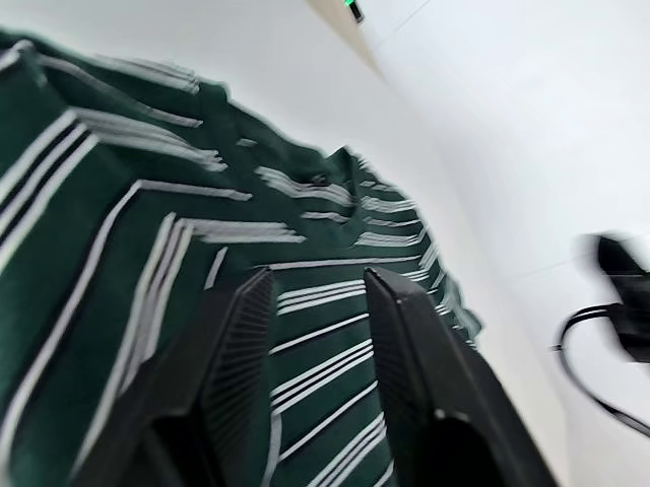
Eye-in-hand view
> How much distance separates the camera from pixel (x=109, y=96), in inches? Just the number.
4.9
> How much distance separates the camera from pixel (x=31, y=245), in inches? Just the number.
3.4
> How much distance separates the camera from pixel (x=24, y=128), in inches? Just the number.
3.7
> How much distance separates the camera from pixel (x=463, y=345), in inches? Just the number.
2.4
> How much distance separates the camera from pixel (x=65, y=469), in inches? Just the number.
2.9
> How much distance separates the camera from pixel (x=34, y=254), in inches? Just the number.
3.4
